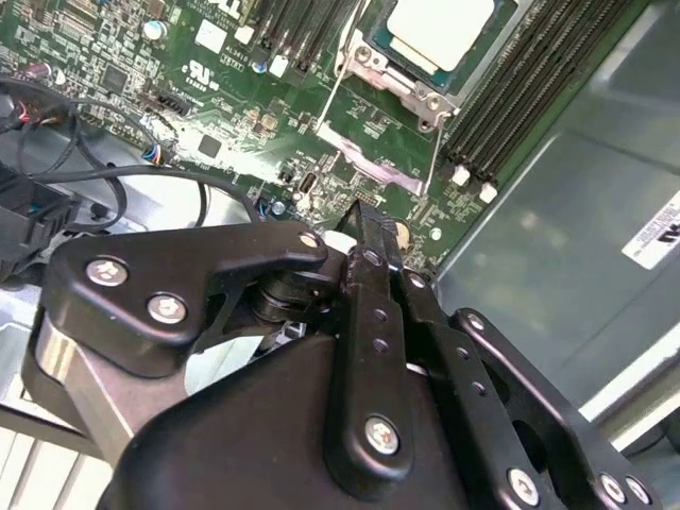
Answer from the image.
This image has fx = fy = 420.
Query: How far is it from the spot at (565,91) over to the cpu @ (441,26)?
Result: Just about 8 cm.
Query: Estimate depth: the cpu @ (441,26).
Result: It's roughly 21 cm from the lens.
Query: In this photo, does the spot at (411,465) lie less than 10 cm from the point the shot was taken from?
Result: Yes
